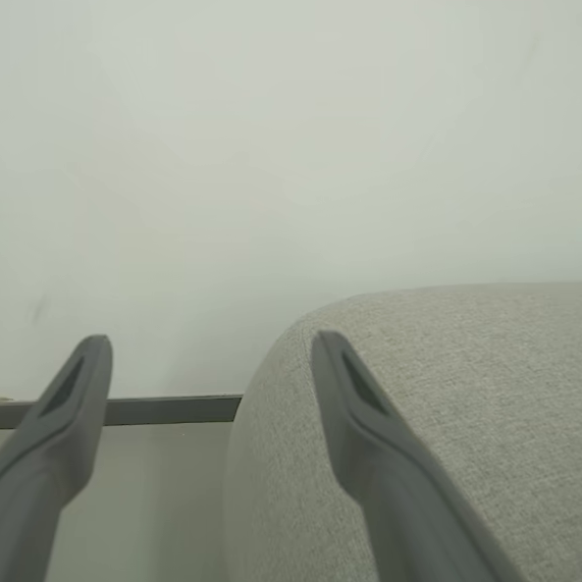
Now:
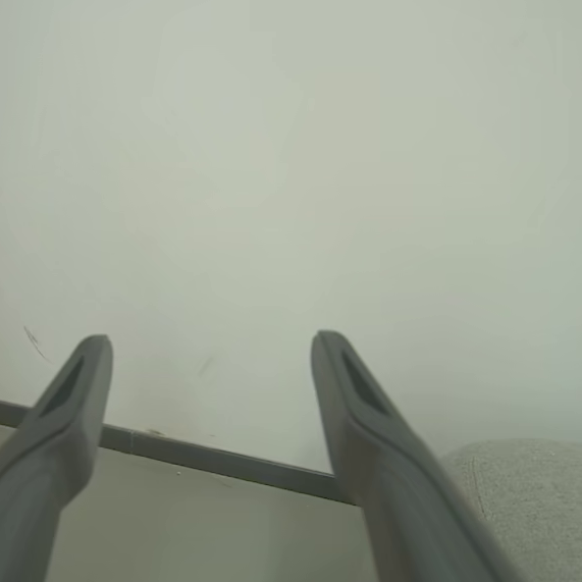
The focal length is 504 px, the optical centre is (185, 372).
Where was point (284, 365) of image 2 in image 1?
[120, 292]
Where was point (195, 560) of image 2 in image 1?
[71, 524]
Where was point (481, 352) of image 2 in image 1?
[313, 236]
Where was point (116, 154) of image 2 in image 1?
out of view
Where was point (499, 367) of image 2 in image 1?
[334, 249]
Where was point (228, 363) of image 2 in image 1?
[59, 303]
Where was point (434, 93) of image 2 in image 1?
out of view
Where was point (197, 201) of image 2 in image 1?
out of view
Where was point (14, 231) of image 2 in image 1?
out of view
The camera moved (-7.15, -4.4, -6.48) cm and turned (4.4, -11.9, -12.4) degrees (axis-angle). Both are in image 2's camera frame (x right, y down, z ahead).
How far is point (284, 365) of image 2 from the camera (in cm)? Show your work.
Match in image 1: (120, 292)
Lens distortion: small
With the camera's turn undone = (120, 292) rotated by (-4.4, 11.9, 12.4) degrees = (239, 331)
Shift in x = 239 - 284 = -45 px
Pixels from centre = 239 - 185 = 54 px
Depth = (focal length * move right - pixels from centre * move ahead) / shift = (504 * (-7.15) - 54 * (-6.48)) / (-45) = (-3603.6 - (-349.92)) / (-45) = -3253.68 / (-45) = 72.3 cm
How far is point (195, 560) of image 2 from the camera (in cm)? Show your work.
Match in image 1: (71, 524)
Lens distortion: small
With the camera's turn undone = (71, 524) rotated by (-4.4, 11.9, 12.4) degrees = (142, 545)
Shift in x = 142 - 195 = -53 px
Pixels from centre = 142 - 185 = -43 px
Depth = (focal length * move right - pixels from centre * move ahead) / shift = (504 * (-7.15) - (-43) * (-6.48)) / (-53) = (-3603.6 - 278.64) / (-53) = -3882.24 / (-53) = 73.2 cm
